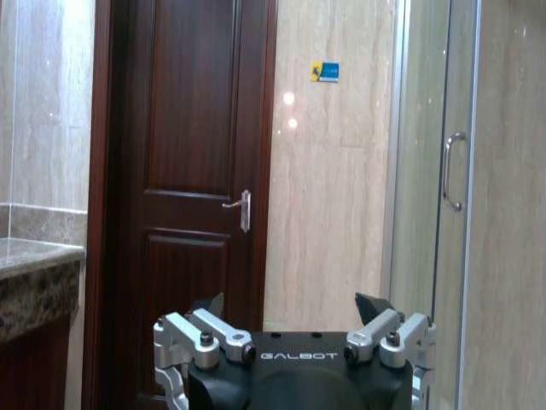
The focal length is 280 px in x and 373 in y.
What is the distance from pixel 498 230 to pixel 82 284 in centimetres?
186.5

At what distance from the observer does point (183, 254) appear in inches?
53.27

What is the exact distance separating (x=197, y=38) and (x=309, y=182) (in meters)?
0.769

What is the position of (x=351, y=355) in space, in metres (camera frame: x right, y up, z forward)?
(0.035, -0.051, 0.129)

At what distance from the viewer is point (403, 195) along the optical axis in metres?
1.158

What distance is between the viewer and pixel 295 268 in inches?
48.26

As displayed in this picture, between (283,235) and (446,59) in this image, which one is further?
(283,235)

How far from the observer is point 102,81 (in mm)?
1256

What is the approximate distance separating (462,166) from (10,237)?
182.3cm

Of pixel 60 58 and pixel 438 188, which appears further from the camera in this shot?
pixel 60 58

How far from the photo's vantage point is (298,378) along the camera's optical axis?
0.119 metres

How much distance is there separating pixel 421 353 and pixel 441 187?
0.759m

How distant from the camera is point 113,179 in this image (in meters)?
1.318

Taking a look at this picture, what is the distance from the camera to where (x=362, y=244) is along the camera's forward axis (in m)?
1.214

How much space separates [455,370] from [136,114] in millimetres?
1493

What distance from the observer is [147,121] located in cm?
136.4

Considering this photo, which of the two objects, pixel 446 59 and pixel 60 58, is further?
pixel 60 58

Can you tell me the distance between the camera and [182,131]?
4.446 ft

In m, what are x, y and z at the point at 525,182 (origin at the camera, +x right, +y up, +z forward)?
(1.067, 0.085, 1.174)

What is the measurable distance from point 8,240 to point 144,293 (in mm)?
596

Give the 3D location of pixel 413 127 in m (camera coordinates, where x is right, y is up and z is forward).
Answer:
(0.579, 0.257, 1.158)
